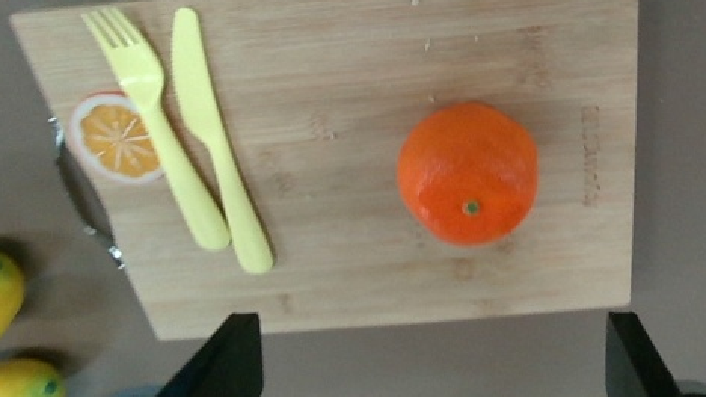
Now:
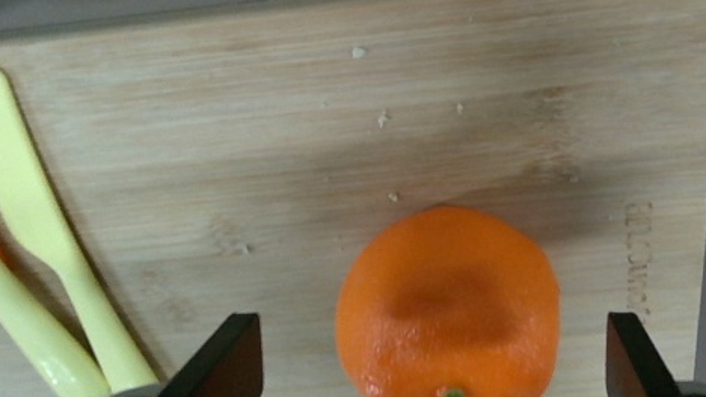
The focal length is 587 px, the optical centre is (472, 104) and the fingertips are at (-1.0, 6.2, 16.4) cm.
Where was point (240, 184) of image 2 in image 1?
[333, 89]
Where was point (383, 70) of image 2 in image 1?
[430, 13]
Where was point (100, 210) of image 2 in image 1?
[241, 106]
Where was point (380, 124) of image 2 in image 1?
[426, 49]
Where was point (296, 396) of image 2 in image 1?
[356, 251]
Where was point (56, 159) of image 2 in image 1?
[219, 70]
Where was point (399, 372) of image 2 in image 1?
[439, 191]
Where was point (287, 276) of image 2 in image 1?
[358, 157]
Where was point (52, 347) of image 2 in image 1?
[199, 207]
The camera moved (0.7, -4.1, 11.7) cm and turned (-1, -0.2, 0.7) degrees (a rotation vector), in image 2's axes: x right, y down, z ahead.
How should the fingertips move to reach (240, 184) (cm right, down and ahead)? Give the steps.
Match in image 1: (333, 89)
Lens distortion: small
With the camera's turn undone = (333, 89) rotated by (1, 0.2, -0.7) degrees = (335, 80)
Parallax in y = 80 - 184 = -104 px
Pixels from centre = 80 - 104 = -24 px
Depth = (focal length * move down - pixels from centre * move ahead) / parallax = (587 * (-4.1) - (-24) * 11.7) / (-104) = (-2406.7 - (-280.8)) / (-104) = -2125.9 / (-104) = 20.4 cm
Right of the camera = (x - centre x) * depth / focal length = (240 - 472) * 20.4 / 587 = -8.1 cm
Down from the camera = (y - centre y) * depth / focal length = (184 - 104) * 20.4 / 587 = 2.8 cm
Offset = (right, down, depth) - fingertips = (-8.1, 2.8, 20.4) - (-1.0, 6.2, 16.4) = (-7.1, -3.4, 4.0) cm
Would closing now pinch that exact spot? no
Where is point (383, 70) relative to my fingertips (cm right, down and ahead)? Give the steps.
Match in image 1: (430, 13)
Lens distortion: small
With the camera's turn undone = (430, 13) rotated by (1, 0.2, -0.7) degrees = (431, 3)
Parallax in y = 3 - 70 = -67 px
Pixels from centre = 3 - 104 = -101 px
Depth = (focal length * move down - pixels from centre * move ahead) / parallax = (587 * (-4.1) - (-101) * 11.7) / (-67) = (-2406.7 - (-1181.7)) / (-67) = -1225 / (-67) = 18.3 cm
Right of the camera = (x - centre x) * depth / focal length = (383 - 472) * 18.3 / 587 = -2.8 cm
Down from the camera = (y - centre y) * depth / focal length = (70 - 104) * 18.3 / 587 = -1.1 cm
Offset = (right, down, depth) - fingertips = (-2.8, -1.1, 18.3) - (-1.0, 6.2, 16.4) = (-1.8, -7.3, 1.9) cm
Would closing now pinch that exact spot? no
